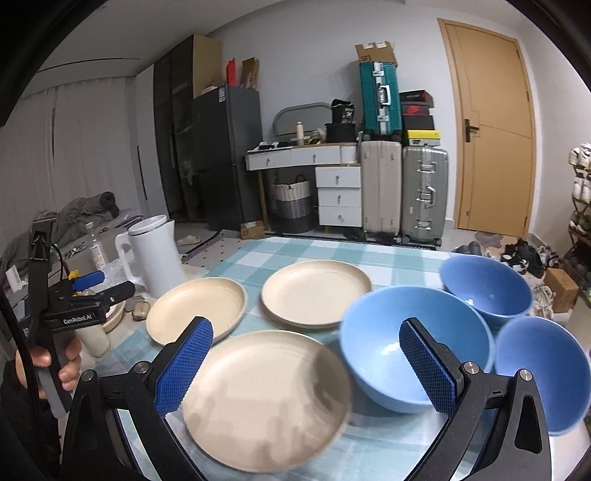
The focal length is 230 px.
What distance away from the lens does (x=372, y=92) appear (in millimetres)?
1474

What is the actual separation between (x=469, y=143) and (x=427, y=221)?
3.641ft

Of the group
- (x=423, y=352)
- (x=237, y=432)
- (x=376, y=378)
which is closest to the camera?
(x=423, y=352)

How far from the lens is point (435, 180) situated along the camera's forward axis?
1.52 meters

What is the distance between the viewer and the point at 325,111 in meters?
2.03

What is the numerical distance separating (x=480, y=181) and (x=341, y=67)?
1.90m

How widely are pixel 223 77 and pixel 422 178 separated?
2.68 m

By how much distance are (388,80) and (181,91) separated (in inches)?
100.42

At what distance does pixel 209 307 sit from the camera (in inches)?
17.09

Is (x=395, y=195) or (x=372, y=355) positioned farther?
(x=395, y=195)

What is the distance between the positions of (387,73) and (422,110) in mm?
439

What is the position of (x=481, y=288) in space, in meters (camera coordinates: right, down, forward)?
(0.345, 0.067, 0.344)

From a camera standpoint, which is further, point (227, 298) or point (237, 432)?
point (227, 298)

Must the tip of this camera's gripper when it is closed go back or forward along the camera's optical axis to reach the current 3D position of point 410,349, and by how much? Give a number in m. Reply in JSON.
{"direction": "back", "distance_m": 0.039}

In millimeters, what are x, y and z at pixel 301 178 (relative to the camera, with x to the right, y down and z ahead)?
(-50, -818, 2344)

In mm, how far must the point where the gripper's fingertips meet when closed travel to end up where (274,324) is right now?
279

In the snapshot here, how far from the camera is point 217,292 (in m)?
0.48

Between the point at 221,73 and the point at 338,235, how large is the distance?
2576 millimetres

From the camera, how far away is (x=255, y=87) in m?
2.13

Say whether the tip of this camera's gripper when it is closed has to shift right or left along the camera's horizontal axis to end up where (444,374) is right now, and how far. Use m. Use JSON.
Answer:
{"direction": "right", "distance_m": 0.047}

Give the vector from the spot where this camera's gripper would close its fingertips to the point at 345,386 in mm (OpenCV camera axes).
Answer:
(46, 124, 110)

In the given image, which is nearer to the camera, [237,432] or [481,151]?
[237,432]

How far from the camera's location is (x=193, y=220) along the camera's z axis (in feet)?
9.50

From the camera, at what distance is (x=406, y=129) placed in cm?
156.6

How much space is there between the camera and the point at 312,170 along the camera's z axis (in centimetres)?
229.0

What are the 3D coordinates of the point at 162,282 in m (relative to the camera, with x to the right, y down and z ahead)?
(-0.490, 0.097, 0.653)

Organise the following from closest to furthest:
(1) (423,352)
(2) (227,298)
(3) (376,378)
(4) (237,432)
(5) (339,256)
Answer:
(1) (423,352)
(4) (237,432)
(3) (376,378)
(2) (227,298)
(5) (339,256)
